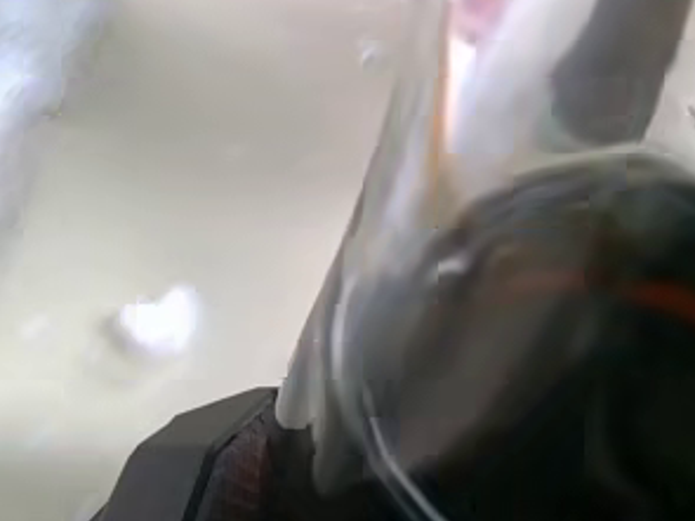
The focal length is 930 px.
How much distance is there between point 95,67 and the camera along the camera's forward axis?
252mm

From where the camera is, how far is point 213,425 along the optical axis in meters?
0.081

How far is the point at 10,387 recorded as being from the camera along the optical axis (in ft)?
0.629

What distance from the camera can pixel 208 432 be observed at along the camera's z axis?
0.079m

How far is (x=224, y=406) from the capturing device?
0.276ft

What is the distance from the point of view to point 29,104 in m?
0.211
